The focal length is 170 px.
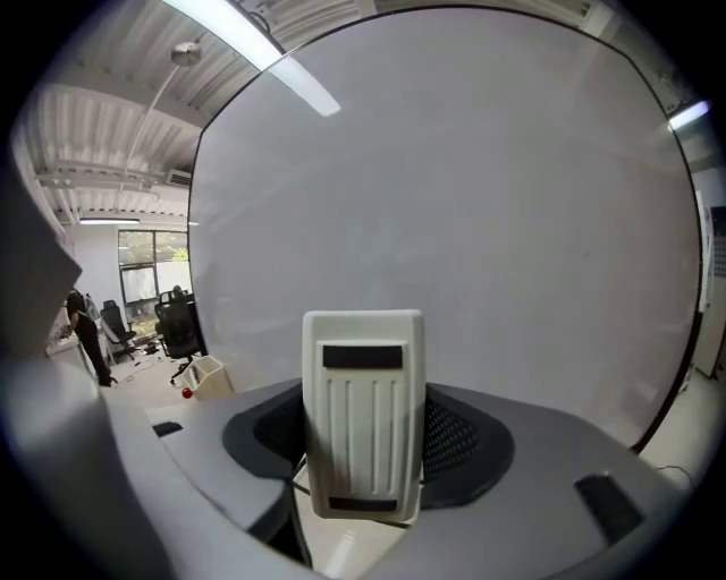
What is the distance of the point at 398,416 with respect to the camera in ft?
0.22

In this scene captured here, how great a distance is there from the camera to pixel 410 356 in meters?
0.07

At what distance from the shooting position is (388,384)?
7.0 centimetres

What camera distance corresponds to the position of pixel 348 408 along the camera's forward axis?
0.07m

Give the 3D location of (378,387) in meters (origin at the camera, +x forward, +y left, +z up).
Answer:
(0.070, -0.006, -0.043)

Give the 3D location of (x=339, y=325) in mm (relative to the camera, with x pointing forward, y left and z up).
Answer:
(79, 11, -17)

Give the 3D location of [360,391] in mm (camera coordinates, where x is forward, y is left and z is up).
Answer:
(70, 2, -45)

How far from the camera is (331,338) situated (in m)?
0.08

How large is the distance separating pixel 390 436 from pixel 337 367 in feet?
0.14

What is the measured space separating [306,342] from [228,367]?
0.47 m

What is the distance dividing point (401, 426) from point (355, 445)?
0.076 feet

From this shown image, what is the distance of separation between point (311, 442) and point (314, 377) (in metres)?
0.04

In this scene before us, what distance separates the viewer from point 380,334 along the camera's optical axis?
77 mm

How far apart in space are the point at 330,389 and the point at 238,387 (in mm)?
488

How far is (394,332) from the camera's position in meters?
0.08

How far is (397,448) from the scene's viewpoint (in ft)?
0.20

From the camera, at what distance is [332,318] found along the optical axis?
0.08 m
